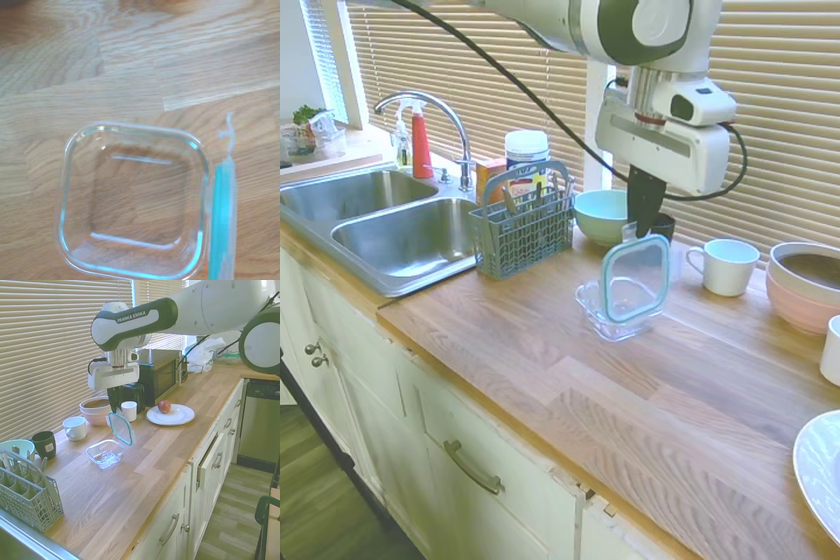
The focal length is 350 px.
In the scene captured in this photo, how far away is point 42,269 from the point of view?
348 mm

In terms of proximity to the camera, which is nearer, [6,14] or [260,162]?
[260,162]

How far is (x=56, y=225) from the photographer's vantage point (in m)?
0.350

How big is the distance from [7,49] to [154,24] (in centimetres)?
15.5

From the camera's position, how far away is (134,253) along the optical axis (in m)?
0.340

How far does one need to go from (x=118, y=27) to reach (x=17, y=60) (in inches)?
4.35

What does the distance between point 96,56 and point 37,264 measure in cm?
21.8

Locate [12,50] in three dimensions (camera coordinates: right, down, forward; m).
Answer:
(-0.133, -0.093, 0.365)

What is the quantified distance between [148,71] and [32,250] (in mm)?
213

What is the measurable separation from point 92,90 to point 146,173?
100 millimetres

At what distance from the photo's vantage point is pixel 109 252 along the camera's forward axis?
0.343m

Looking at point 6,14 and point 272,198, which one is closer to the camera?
point 272,198

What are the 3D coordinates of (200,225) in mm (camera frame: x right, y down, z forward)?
(58, 83, 339)

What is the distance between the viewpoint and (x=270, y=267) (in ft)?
1.085

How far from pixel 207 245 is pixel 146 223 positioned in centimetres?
6.1

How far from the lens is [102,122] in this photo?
0.353 m

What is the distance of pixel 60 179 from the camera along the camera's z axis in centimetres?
35.2

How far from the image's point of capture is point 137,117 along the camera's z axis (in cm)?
35.0

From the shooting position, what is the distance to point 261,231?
0.333 m

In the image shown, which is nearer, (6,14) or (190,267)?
(190,267)

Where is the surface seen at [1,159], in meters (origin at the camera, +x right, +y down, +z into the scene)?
(-0.141, 0.019, 0.359)
